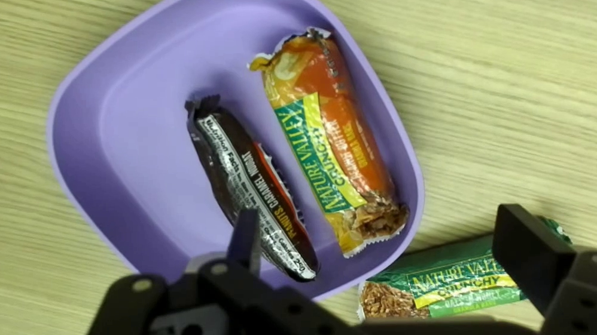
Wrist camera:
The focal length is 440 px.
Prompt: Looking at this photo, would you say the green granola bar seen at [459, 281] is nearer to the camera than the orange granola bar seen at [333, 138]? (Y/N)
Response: N

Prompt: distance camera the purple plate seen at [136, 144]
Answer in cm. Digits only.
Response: 26.4

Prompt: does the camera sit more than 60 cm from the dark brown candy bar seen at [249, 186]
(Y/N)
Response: N

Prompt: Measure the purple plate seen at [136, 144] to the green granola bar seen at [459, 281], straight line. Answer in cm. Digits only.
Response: 21.0

